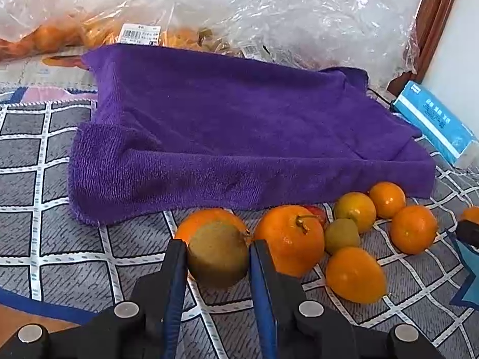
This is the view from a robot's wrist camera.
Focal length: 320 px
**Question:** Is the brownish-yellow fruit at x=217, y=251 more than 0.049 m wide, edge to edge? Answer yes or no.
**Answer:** no

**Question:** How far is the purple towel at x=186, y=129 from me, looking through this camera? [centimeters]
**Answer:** 26.9 cm or so.

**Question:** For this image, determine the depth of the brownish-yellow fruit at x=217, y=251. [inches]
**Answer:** 4.3 in, roughly.

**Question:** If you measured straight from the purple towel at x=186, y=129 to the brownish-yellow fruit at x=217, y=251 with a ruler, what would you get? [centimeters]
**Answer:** About 17.3 cm, straight-line.

